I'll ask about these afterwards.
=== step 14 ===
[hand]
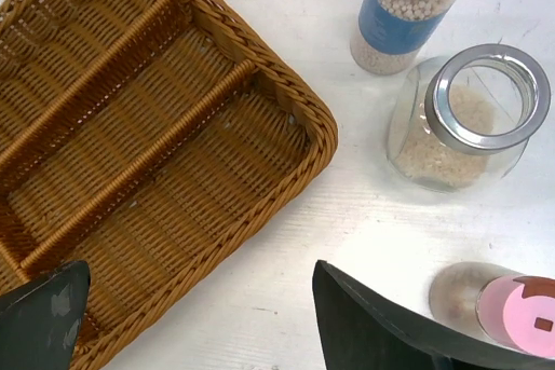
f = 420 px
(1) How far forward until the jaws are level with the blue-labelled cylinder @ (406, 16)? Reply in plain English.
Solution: Estimated 204 mm.
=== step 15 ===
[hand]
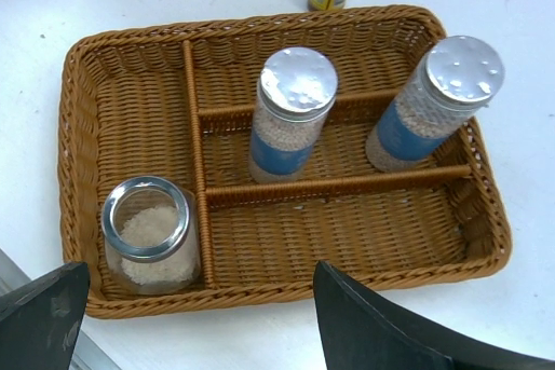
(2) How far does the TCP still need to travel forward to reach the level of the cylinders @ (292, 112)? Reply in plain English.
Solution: 176 mm or so.
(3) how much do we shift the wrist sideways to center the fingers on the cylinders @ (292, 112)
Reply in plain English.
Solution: Around 59 mm to the right.
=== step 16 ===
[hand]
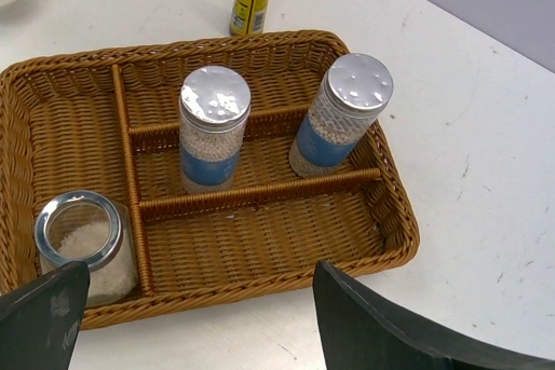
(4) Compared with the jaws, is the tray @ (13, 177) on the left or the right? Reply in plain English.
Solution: Pretty sure it's left.
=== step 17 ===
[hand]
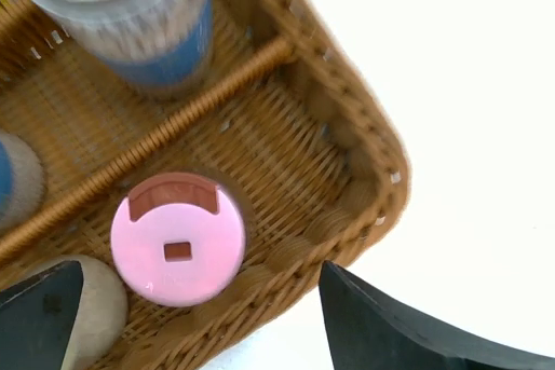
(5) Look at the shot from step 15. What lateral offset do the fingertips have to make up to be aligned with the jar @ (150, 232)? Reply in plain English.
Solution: Should be 47 mm to the left.
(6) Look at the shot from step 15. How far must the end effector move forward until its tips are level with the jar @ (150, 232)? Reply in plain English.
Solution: About 124 mm.
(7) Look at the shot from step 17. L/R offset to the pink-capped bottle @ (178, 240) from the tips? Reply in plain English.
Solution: It's 7 mm to the left.
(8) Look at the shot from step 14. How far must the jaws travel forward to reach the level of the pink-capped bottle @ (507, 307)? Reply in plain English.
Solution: Approx. 39 mm.
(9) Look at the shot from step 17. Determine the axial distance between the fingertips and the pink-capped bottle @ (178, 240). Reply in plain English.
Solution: Close to 6 mm.
